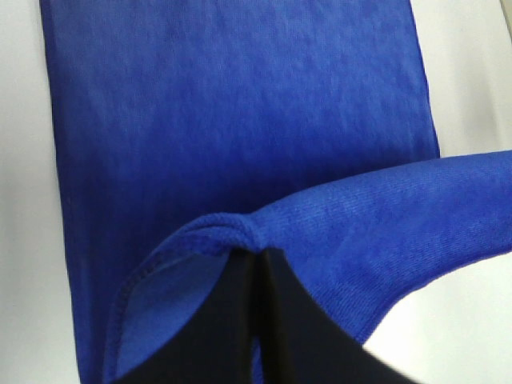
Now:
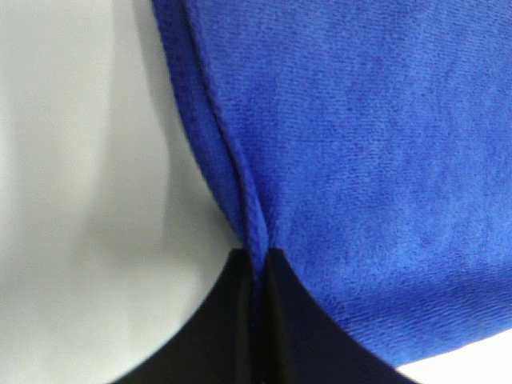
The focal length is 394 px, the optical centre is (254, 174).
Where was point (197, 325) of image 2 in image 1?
on the gripper
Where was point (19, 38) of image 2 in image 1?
out of view
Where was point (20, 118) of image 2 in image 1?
out of view
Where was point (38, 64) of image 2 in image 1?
out of view
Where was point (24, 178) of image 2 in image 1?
out of view
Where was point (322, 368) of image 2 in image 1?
on the gripper
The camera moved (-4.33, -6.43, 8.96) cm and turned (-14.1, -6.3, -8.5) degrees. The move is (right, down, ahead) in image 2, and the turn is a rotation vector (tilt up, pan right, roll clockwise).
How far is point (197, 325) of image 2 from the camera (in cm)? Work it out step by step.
Same point in image 1: it moves with the camera, so can't triangulate
Depth by eye ≈ 7.8 cm
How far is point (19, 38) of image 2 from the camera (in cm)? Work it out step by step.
Same point in image 1: out of view, so can't triangulate
Depth by eye ≈ 9.7 cm
